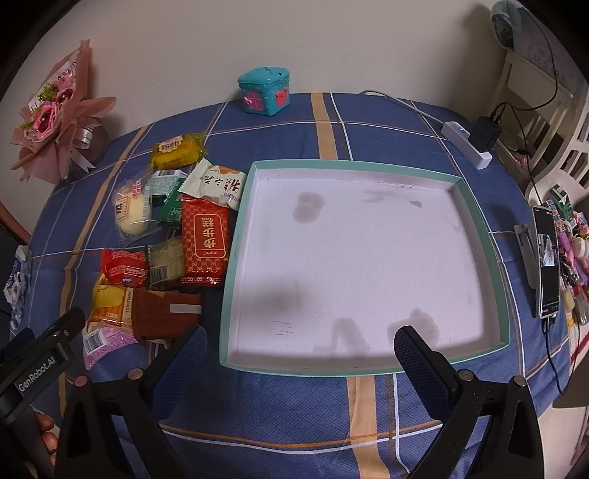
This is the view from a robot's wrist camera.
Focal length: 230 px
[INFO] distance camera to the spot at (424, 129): 13.3in.
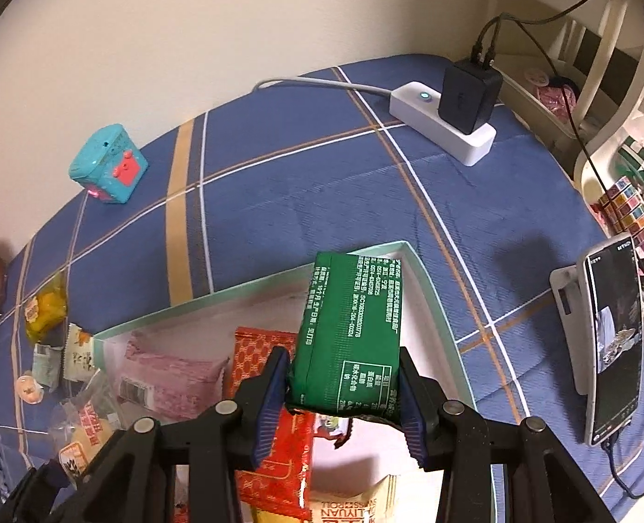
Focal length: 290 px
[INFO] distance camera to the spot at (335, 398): 3.6in.
